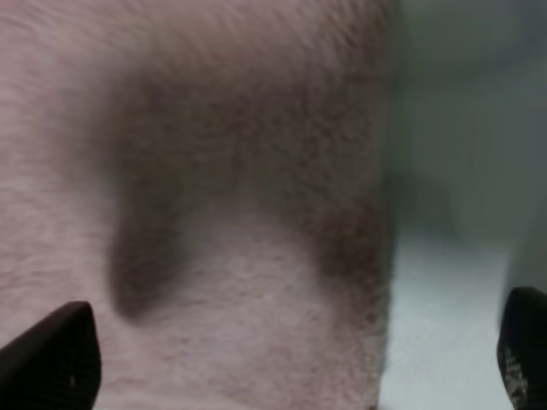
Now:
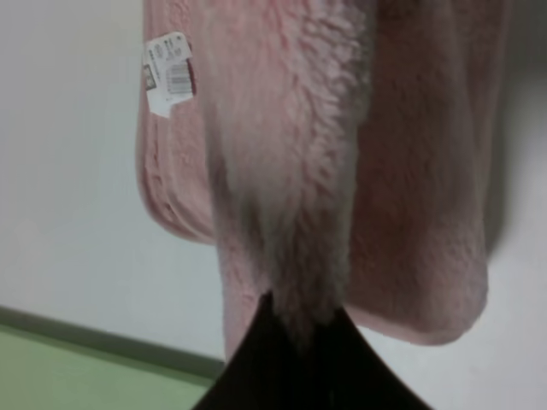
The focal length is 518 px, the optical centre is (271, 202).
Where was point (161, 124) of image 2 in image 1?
out of view
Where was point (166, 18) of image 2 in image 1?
out of view
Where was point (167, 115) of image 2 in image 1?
out of view
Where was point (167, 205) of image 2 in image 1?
out of view
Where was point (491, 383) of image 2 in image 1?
out of view
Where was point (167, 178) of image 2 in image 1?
out of view
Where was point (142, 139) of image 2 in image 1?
out of view
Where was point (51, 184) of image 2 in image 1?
out of view
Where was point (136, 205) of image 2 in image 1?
out of view
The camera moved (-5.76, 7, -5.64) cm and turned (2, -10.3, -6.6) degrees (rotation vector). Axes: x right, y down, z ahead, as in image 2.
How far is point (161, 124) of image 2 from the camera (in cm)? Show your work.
Match in image 1: out of view, so can't triangulate
Estimated depth ~ 21.9 cm
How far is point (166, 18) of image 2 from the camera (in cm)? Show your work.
Match in image 1: out of view, so can't triangulate
Estimated depth ~ 20.6 cm
